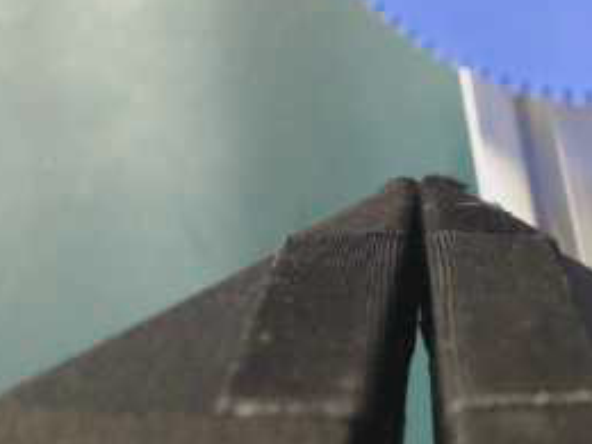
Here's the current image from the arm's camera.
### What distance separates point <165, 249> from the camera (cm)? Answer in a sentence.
Point <165, 249> is at a depth of 36 centimetres.

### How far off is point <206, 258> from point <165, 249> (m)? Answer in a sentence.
Taking depth into account, point <165, 249> and point <206, 258> are 0.01 metres apart.

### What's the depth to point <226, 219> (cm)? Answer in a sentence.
The distance between the lens and point <226, 219> is 36 centimetres.

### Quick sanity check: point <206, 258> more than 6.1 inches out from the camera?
Yes

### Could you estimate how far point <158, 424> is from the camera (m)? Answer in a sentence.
Seen from the camera, point <158, 424> lies at a depth of 0.09 metres.

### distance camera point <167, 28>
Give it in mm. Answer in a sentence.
Relative to the camera, point <167, 28> sits at a depth of 386 millimetres.

